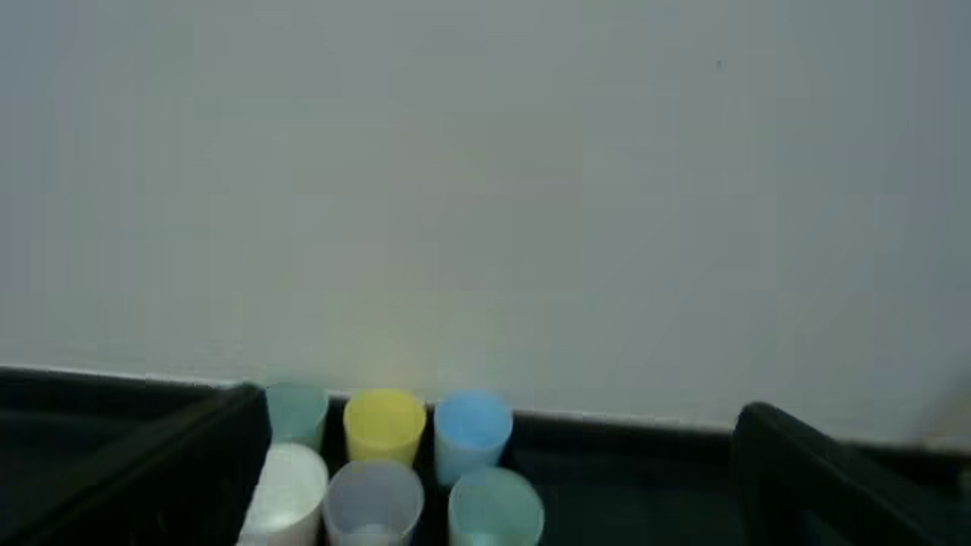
object width the yellow cup at 386,417 = 7.9 centimetres
the yellow cup at 386,417 observed depth = 49.5 centimetres
